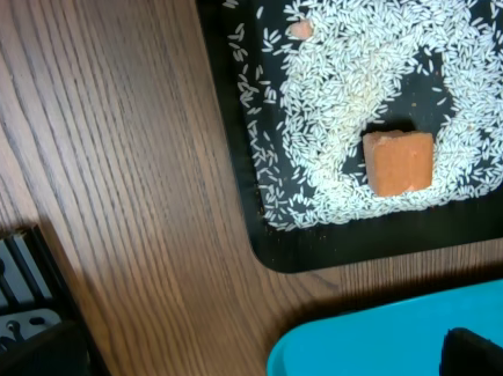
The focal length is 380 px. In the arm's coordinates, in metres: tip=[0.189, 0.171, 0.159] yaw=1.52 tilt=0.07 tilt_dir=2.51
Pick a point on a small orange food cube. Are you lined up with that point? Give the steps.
Small orange food cube: pixel (398, 152)
Going straight down, the gripper lands at: (253, 165)
Offset right in the image ≈ 0.084 m
Offset up in the image ≈ 0.015 m
Image right, in the arm's axes = (cos(yaw), sin(yaw)) = (cos(1.52), sin(1.52)) = (0.051, 0.999)
Image up, in the arm's axes = (-sin(yaw), cos(yaw)) = (-0.999, 0.051)
Move = offset right × image right + offset up × image up = 0.084 × (0.051, 0.999) + 0.015 × (-0.999, 0.051) = (-0.011, 0.085) m
New position = tip + move = (0.189, 0.171) + (-0.011, 0.085) = (0.178, 0.256) m
Distance to move = √((-0.011)² + 0.085²) = 0.086 m
Lined up (within 0.02 m)? 0.086 ≥ 0.02, so no
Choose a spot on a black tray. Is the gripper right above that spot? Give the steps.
Black tray: pixel (496, 215)
Going straight down, the gripper lands at: (253, 165)
Offset right in the image ≈ 0.170 m
Offset up in the image ≈ -0.035 m
Image right, in the arm's axes = (cos(yaw), sin(yaw)) = (cos(1.52), sin(1.52)) = (0.051, 0.999)
Image up, in the arm's axes = (-sin(yaw), cos(yaw)) = (-0.999, 0.051)
Move = offset right × image right + offset up × image up = 0.170 × (0.051, 0.999) + (-0.035) × (-0.999, 0.051) = (0.044, 0.168) m
New position = tip + move = (0.189, 0.171) + (0.044, 0.168) = (0.233, 0.339) m
Distance to move = √(0.044² + 0.168²) = 0.174 m
Lined up (within 0.02 m)? 0.174 ≥ 0.02, so no
